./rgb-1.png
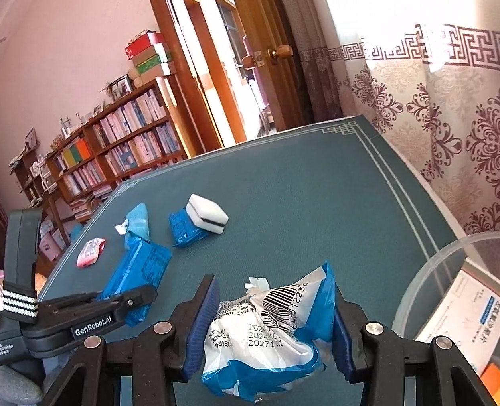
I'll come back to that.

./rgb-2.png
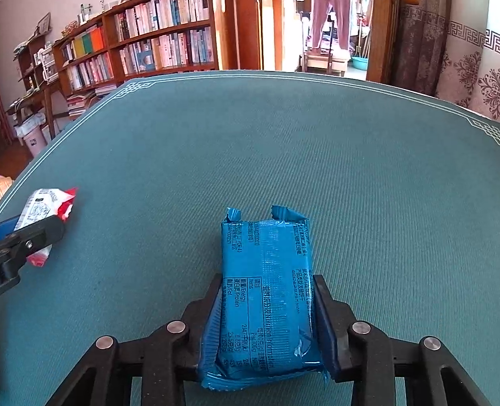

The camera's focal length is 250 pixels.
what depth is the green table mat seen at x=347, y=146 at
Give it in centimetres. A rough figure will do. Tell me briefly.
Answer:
Close to 21 cm.
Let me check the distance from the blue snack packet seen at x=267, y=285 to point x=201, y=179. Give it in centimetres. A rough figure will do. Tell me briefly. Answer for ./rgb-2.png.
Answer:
Looks like 12 cm.
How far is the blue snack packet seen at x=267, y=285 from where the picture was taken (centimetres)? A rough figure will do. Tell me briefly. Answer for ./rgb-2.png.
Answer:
Somewhere near 10 cm.
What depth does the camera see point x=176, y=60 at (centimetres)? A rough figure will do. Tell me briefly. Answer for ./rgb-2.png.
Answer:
121 cm.
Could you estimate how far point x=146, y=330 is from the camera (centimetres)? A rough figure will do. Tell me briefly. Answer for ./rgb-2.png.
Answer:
Its depth is about 11 cm.
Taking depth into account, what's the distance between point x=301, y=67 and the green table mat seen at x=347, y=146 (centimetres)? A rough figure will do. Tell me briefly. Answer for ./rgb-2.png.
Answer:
About 321 cm.
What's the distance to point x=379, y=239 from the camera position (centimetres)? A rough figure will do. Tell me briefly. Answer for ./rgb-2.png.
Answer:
Depth: 14 cm.
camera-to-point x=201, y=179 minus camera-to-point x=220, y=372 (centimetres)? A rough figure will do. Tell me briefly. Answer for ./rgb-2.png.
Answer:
by 11 cm
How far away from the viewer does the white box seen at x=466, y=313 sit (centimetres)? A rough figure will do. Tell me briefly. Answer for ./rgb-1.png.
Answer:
11 cm.
